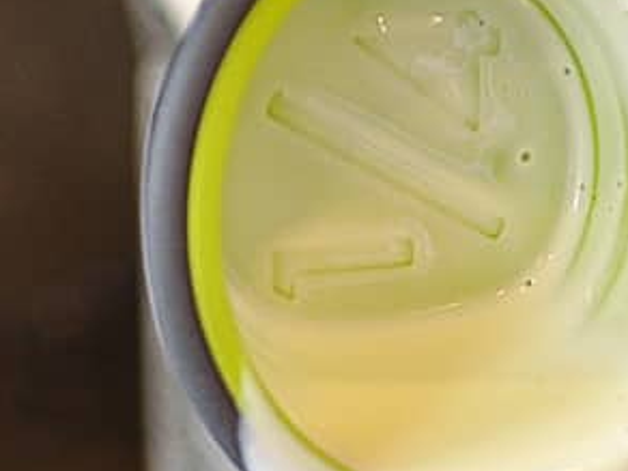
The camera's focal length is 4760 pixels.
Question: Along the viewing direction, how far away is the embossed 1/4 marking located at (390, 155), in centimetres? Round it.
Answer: ~46 centimetres.

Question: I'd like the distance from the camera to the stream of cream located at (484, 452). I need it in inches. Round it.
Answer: ~19 inches.

